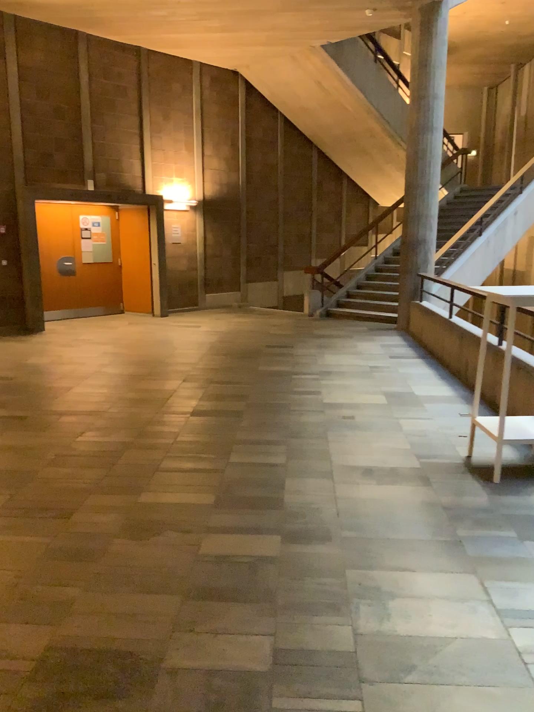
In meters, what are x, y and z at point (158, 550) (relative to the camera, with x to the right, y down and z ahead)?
(-0.52, 0.98, 2.88)

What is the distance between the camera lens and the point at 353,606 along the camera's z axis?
8.05 ft

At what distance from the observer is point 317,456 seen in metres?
4.11

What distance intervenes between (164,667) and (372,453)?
93.1 inches

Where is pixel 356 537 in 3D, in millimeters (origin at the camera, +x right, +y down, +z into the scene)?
(459, 962, 3020)

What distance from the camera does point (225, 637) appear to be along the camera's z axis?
2.26 meters

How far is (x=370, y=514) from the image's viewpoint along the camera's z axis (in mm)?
3258

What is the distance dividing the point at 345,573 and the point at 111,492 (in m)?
1.54

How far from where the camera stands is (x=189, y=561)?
9.12 feet

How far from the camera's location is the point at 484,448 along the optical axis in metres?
4.16

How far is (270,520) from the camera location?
3.19 metres

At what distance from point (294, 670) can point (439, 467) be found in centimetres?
213

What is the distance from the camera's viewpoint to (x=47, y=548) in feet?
9.54

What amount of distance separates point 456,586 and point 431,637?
38cm

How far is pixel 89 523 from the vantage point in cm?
316

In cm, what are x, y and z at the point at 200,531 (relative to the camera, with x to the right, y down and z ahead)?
(-34, 95, 307)

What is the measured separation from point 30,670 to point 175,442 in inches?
91.8
